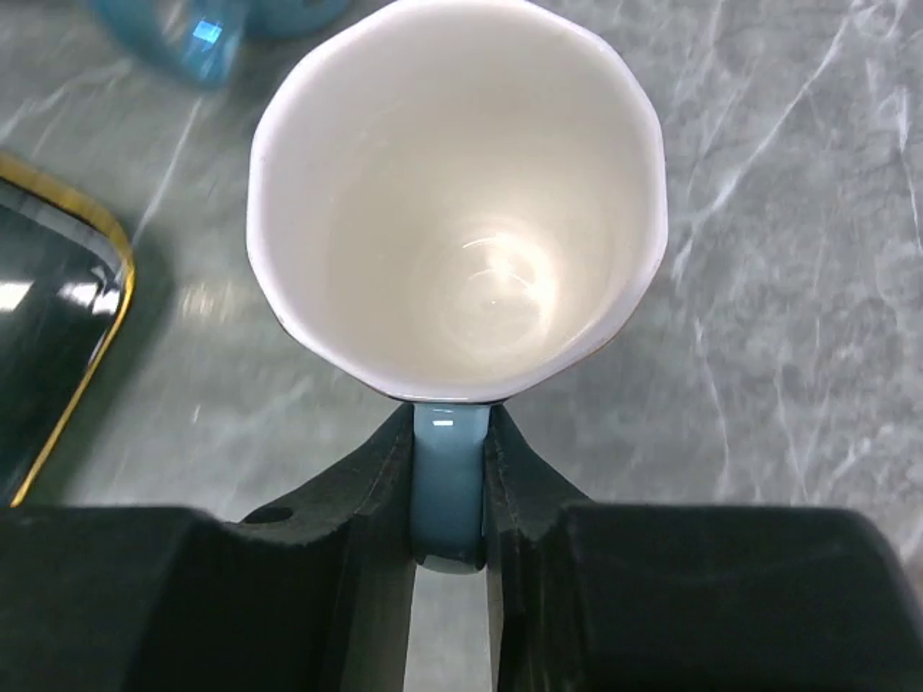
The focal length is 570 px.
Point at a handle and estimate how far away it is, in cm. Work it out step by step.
Position in the image: (447, 496)
Opposite edges: (445, 571), (452, 405)
Apparent size = √((452 − 445)² + (571 − 405)²) = 166 px
True size ≈ 3.3 cm
Distance from the camera = focal length × true size ÷ apparent size = 570 × 3.3 ÷ 166 = 11.3 cm
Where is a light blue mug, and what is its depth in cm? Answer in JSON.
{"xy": [152, 29], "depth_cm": 15.0}
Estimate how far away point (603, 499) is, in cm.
25.2
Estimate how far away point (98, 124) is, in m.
0.218
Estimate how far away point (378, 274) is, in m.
0.139
